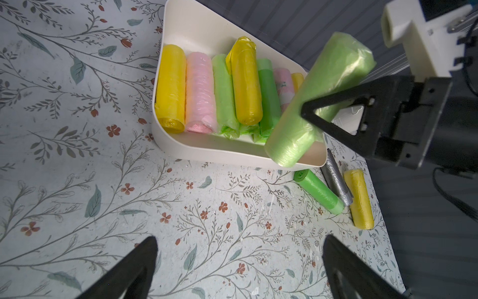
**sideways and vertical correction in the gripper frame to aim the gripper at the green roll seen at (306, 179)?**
To center the green roll seen at (306, 179) on the tool axis, the gripper moves 153 mm to the right and 139 mm down.

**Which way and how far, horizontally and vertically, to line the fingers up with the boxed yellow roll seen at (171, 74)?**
101 mm to the left and 68 mm up should do it.

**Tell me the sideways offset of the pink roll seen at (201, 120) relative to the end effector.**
Probably 56 mm to the left.

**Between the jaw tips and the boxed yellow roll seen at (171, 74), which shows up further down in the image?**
The jaw tips are further down in the image.

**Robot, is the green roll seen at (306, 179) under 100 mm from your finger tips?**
No

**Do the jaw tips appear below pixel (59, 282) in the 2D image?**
No.

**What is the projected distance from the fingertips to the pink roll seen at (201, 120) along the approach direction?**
Close to 185 mm.

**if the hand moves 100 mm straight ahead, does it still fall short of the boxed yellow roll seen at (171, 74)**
Yes

